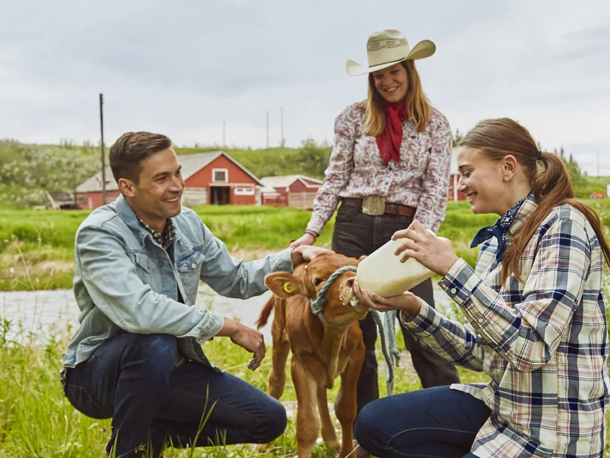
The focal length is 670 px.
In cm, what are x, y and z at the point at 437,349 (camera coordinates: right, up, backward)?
(59, -53, -299)

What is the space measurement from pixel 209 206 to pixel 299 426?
42706 mm

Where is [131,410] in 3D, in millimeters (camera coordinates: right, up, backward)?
(-800, -837, -3316)

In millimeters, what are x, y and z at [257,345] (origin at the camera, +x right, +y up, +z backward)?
(-222, -555, -3327)

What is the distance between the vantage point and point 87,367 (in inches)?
138

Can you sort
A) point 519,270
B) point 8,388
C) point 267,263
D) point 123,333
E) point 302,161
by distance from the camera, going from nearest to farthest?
1. point 519,270
2. point 123,333
3. point 267,263
4. point 8,388
5. point 302,161

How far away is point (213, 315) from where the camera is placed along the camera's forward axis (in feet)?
11.2

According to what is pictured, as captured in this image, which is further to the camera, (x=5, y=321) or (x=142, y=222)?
(x=5, y=321)

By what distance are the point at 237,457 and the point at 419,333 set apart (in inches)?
66.5

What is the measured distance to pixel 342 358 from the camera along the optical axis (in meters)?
3.73

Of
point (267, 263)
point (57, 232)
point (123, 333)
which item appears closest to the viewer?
point (123, 333)

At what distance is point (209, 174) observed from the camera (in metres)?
48.6

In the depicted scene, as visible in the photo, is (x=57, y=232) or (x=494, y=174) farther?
(x=57, y=232)

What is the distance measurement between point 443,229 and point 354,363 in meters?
25.4

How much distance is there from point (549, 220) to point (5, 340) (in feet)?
15.7

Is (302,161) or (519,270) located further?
(302,161)

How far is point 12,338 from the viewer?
6.58 metres

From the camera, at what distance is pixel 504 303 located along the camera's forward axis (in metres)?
2.34

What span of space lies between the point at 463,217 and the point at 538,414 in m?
29.3

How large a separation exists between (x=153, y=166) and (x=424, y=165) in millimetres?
1753

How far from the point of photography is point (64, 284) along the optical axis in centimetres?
2017

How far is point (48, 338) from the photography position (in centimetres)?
716

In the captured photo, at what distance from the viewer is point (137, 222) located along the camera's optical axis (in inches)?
140
